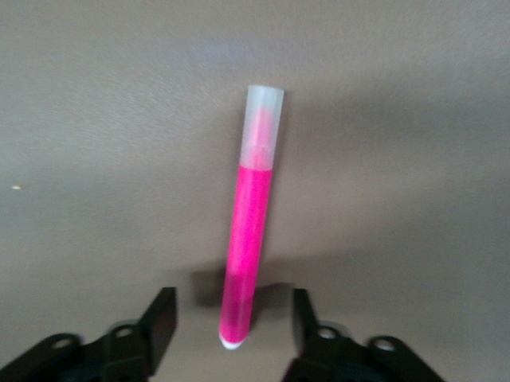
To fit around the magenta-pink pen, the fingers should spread 0.6 inches.
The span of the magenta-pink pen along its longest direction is 5.2 inches.
